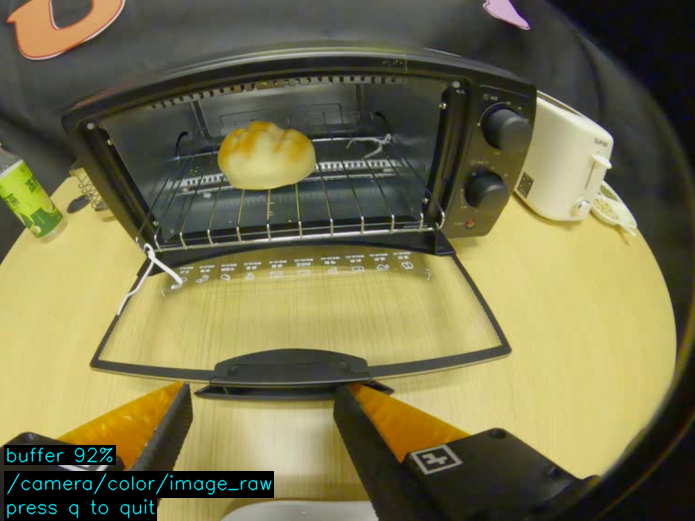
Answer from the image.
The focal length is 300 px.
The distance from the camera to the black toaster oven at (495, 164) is 202 mm.
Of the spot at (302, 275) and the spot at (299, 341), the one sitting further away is the spot at (302, 275).
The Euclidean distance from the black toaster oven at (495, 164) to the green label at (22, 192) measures 526 mm.
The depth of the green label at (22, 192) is 209 mm.
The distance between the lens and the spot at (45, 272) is 243 mm.
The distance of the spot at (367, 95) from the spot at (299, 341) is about 337 mm.
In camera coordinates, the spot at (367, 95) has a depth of 332 mm.
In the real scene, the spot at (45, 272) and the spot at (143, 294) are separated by 192 mm, point to point.
